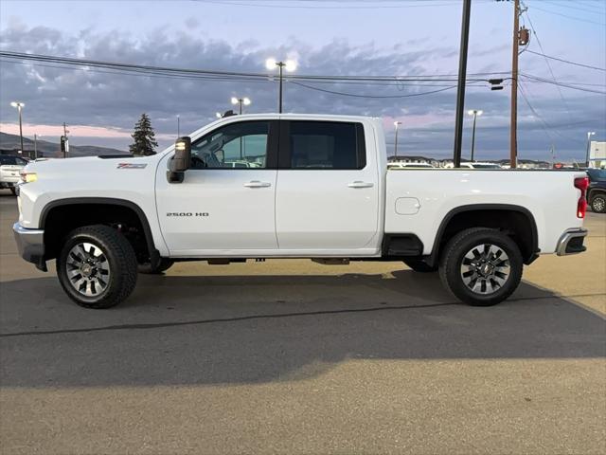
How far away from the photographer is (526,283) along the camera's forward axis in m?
7.26

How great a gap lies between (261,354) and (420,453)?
180 centimetres

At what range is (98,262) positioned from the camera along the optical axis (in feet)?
18.4

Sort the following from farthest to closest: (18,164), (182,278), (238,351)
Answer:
(18,164) → (182,278) → (238,351)

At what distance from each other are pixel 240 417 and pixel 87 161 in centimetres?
348

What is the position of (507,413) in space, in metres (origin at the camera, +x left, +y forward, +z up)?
(-1.33, 3.44, -1.21)

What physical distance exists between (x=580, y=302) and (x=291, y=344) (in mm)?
3744

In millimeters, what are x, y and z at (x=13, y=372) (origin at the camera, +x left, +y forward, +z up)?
(2193, 4016, -1094)

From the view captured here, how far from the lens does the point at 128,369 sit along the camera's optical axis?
409cm

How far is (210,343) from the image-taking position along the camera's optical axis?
15.4 ft

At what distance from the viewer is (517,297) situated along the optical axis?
6.49 m

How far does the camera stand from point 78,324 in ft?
16.9

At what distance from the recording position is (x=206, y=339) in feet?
15.7

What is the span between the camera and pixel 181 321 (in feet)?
17.4

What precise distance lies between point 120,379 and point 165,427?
87cm

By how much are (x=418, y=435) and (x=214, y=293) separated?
12.2ft

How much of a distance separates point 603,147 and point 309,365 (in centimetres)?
7466

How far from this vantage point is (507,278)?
5.91m

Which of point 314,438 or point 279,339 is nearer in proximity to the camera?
point 314,438

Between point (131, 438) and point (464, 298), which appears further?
point (464, 298)

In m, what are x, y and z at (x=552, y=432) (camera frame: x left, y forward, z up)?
(-1.51, 3.20, -1.24)

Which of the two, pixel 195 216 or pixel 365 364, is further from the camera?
pixel 195 216

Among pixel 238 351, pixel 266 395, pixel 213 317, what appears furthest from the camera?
pixel 213 317
